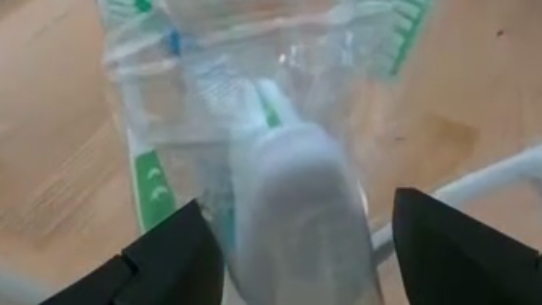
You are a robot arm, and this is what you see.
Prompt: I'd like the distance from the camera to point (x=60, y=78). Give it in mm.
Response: The camera sees point (x=60, y=78) at a depth of 328 mm.

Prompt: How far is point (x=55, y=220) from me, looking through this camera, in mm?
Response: Point (x=55, y=220) has a depth from the camera of 266 mm.

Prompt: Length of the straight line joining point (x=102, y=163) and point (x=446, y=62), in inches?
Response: The actual distance between point (x=102, y=163) and point (x=446, y=62) is close to 8.7 in.

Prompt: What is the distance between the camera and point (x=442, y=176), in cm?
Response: The z-distance from the camera to point (x=442, y=176) is 28.1 cm.

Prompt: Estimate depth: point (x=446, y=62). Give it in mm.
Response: The distance from the camera to point (x=446, y=62) is 336 mm.

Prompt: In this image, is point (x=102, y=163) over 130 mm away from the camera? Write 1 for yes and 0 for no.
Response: 1

